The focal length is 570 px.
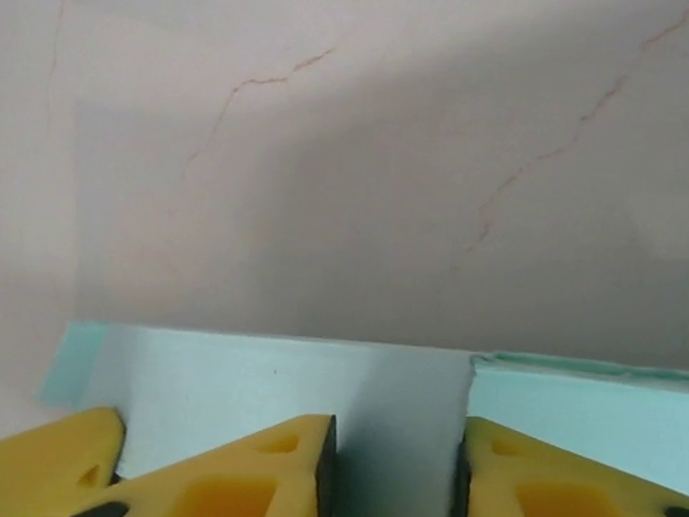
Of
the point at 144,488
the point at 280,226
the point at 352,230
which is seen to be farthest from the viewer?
the point at 280,226

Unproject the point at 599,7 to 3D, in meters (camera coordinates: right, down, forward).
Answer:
(0.081, -0.080, 0.171)

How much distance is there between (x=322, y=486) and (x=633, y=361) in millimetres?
135

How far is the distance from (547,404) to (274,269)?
0.157 m

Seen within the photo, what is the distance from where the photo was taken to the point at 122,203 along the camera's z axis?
37.2cm

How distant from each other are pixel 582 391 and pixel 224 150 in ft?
0.708

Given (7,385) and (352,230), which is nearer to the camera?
(352,230)

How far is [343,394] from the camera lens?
0.311ft

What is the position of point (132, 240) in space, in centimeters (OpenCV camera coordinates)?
(-13.4, -1.2, 36.7)

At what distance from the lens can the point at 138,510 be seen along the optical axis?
6.5cm

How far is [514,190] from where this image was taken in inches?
7.68

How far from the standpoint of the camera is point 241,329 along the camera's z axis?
0.301m

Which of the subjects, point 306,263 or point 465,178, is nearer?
point 465,178

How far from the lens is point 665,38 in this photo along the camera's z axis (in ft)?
0.523

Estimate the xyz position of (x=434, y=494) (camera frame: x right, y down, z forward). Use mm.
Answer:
(12, 32, 78)

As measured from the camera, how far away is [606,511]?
2.52 inches

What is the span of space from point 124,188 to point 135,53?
8.4cm

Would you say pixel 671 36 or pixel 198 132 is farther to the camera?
pixel 198 132

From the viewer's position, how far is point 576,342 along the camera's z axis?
0.185 m

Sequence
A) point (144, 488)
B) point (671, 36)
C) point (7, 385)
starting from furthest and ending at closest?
point (7, 385), point (671, 36), point (144, 488)

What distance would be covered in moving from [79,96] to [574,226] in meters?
0.355

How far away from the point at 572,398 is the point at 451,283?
0.228 ft

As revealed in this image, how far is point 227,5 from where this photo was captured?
29.0 centimetres
